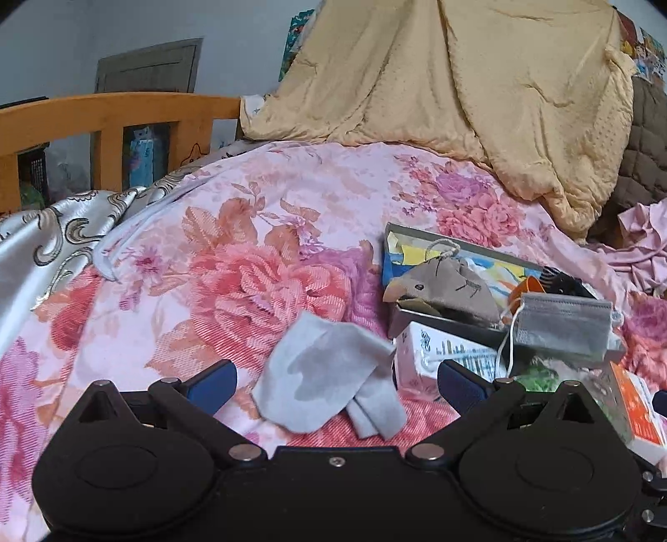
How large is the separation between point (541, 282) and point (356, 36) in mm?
1105

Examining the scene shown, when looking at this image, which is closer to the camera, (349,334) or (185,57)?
(349,334)

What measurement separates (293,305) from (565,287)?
298 millimetres

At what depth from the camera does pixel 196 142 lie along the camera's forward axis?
21.32 inches

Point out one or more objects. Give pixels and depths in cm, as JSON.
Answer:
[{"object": "flowered bedspread", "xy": [258, 267], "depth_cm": 26.4}, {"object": "crumpled grey cloth", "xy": [329, 390], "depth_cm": 16.5}]

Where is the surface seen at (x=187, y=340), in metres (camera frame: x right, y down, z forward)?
(-0.090, 0.032, 0.171)

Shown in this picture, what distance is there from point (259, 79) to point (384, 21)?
1.994ft

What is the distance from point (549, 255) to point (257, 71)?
1340 mm

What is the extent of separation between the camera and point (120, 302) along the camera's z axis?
0.528ft

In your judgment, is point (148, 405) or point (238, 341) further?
point (238, 341)

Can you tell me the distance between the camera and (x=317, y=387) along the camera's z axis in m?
0.17

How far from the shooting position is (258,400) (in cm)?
16.5

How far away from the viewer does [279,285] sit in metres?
0.26

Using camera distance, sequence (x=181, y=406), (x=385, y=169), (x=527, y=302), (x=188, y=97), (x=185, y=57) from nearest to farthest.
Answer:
(x=181, y=406), (x=527, y=302), (x=188, y=97), (x=385, y=169), (x=185, y=57)

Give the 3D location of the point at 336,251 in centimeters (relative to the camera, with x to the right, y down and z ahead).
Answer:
(-0.2, -4.1, 35.0)

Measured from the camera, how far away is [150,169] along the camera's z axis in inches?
55.74

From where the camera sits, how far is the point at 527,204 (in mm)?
667

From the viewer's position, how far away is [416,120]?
75.2 cm
